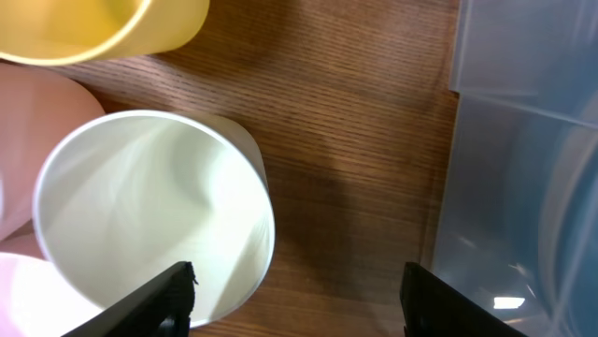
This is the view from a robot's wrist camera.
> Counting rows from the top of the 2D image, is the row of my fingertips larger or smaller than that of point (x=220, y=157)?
larger
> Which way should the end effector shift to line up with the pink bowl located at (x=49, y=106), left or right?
left
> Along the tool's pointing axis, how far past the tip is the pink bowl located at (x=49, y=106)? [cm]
~5.5cm
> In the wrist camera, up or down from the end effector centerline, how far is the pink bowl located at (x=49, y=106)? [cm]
4.0cm up
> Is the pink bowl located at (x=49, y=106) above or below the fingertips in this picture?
above
